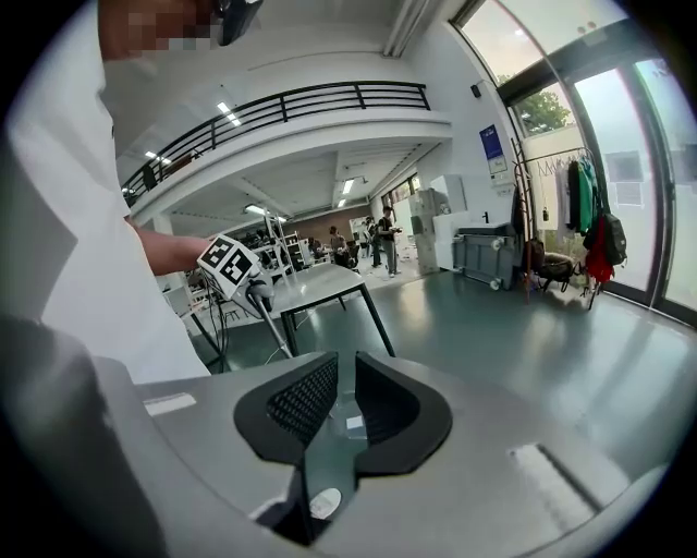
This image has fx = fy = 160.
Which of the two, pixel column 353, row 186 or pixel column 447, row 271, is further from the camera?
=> Of the two, pixel column 353, row 186 and pixel column 447, row 271, the farther is pixel column 353, row 186.
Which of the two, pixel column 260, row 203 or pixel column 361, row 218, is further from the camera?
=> Of the two, pixel column 260, row 203 and pixel column 361, row 218, the farther is pixel column 361, row 218.
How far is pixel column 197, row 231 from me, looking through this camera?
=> From where the picture was taken, pixel column 197, row 231 is about 12.4 feet away.
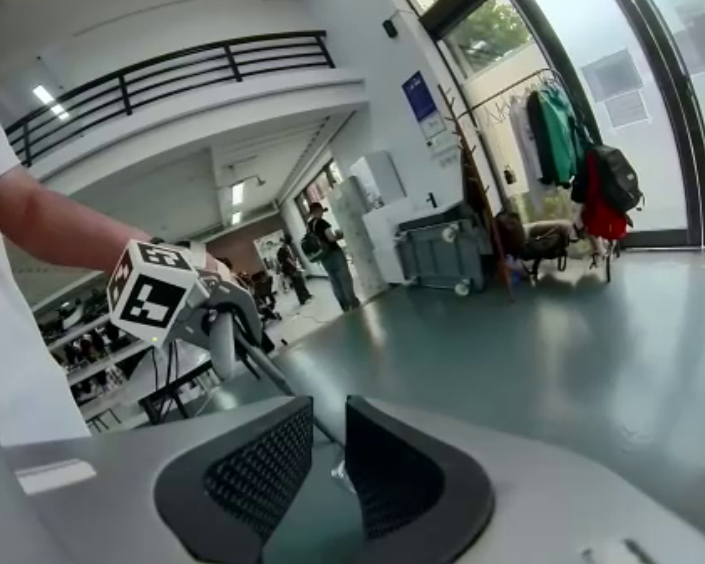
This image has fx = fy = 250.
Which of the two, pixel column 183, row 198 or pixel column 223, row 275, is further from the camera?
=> Of the two, pixel column 183, row 198 and pixel column 223, row 275, the farther is pixel column 183, row 198.
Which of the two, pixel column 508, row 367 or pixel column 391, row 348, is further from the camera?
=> Of the two, pixel column 508, row 367 and pixel column 391, row 348, the farther is pixel column 391, row 348.
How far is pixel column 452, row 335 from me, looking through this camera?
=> From where the picture was taken, pixel column 452, row 335 is about 5.5 feet away.
